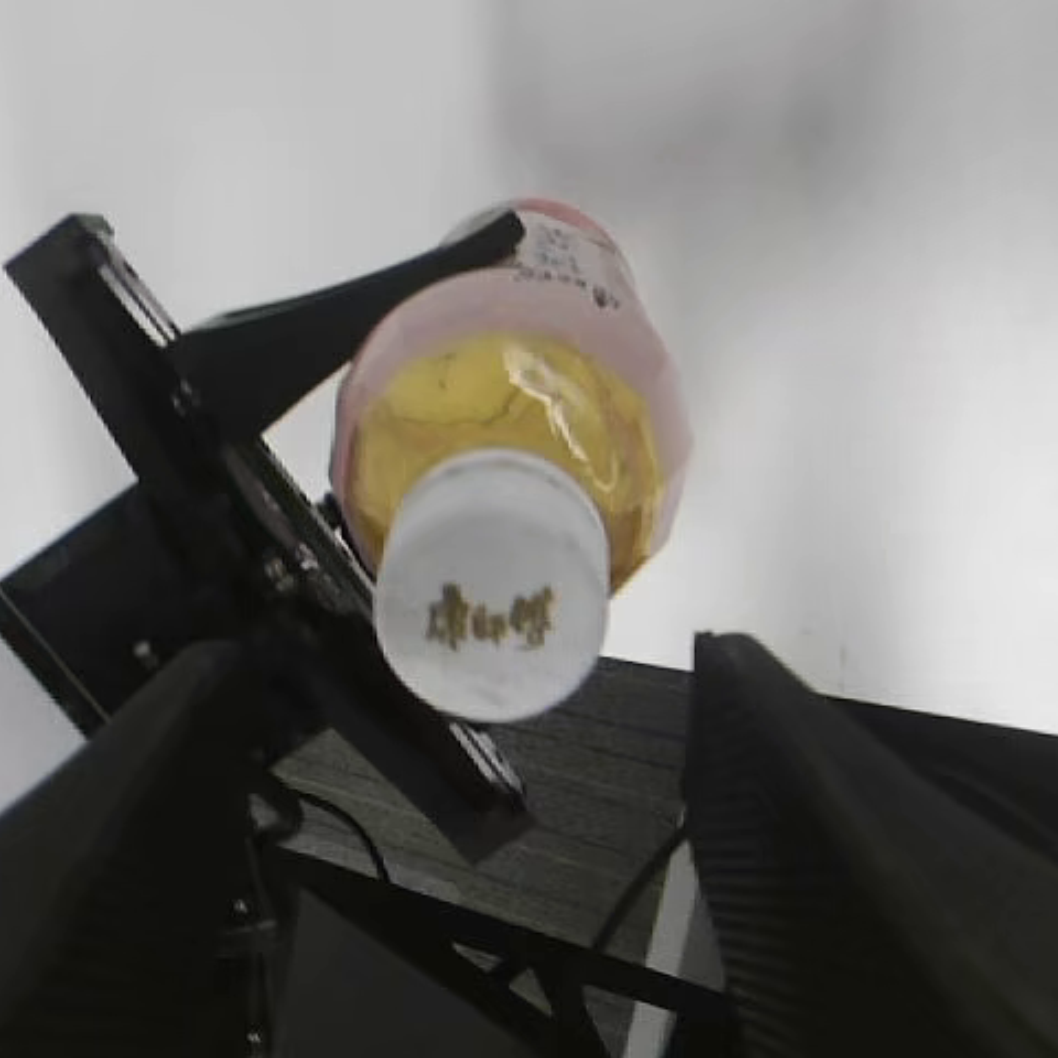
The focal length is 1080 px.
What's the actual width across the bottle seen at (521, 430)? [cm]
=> 5.8
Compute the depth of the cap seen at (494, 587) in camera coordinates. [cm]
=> 12.8
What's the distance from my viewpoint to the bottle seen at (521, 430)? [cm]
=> 15.0
